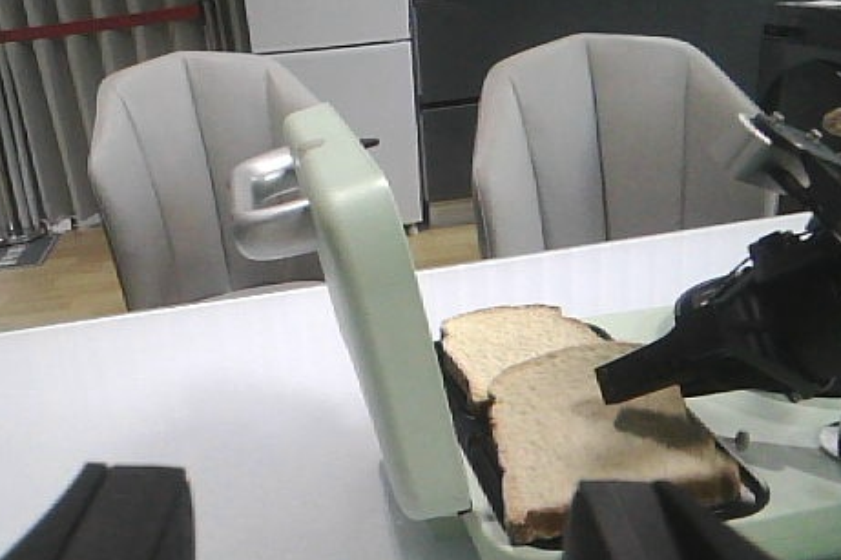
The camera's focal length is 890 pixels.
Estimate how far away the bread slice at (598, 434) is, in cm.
47.5
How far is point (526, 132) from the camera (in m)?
1.414
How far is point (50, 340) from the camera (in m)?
0.869
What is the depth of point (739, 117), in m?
0.401
